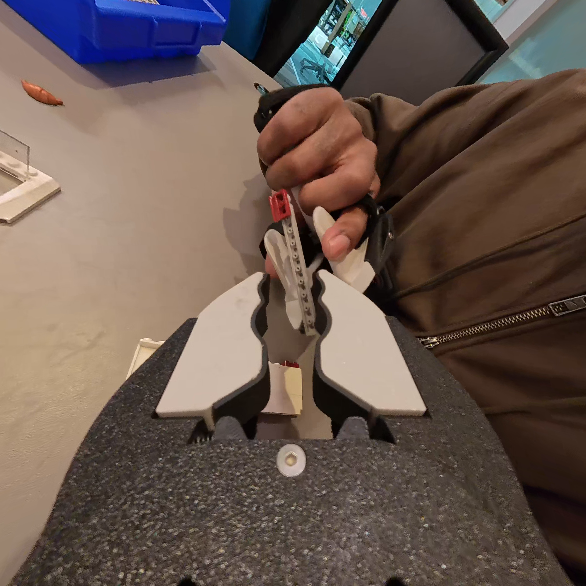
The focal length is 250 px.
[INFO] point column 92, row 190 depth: 17 cm
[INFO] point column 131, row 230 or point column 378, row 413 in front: Point column 378, row 413
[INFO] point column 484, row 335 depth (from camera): 21 cm
